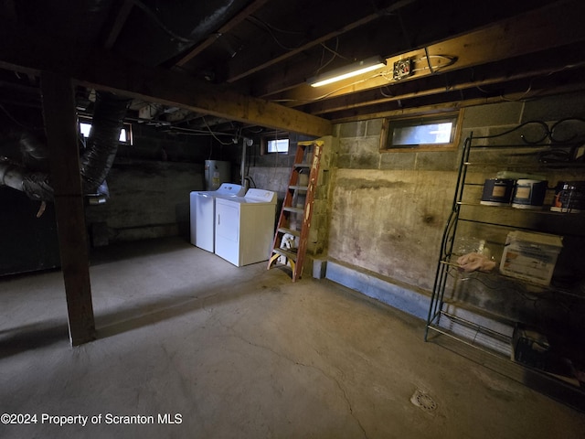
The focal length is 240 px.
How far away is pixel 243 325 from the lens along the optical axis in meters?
2.09

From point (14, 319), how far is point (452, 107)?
4.13m

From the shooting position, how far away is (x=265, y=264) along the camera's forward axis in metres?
3.50

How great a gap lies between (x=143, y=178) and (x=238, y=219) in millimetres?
2291

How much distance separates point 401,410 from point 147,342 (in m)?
1.80

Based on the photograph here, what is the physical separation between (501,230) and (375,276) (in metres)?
1.21

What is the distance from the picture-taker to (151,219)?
4.45 meters

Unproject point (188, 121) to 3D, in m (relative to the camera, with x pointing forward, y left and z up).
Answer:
(3.90, 1.68, 1.60)

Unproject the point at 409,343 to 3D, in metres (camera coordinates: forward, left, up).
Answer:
(2.00, -0.98, -1.03)

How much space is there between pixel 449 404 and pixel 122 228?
4824mm

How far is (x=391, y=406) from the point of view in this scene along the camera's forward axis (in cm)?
143

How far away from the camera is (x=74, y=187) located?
156cm

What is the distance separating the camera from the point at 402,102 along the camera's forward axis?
2309 millimetres

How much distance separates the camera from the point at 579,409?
147 cm

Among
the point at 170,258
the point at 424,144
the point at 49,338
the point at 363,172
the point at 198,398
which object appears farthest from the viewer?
the point at 170,258

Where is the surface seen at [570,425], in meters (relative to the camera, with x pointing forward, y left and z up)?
(1.38, -1.60, -1.19)

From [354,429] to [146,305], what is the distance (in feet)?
6.69

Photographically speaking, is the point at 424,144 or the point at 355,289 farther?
the point at 355,289

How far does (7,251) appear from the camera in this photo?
8.55 ft

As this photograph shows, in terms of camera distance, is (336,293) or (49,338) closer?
(49,338)

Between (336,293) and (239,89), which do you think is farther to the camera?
(336,293)

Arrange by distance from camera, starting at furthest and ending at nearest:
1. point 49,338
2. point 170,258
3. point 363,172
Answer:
point 170,258 > point 363,172 > point 49,338

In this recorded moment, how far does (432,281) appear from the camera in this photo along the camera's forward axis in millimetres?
2398
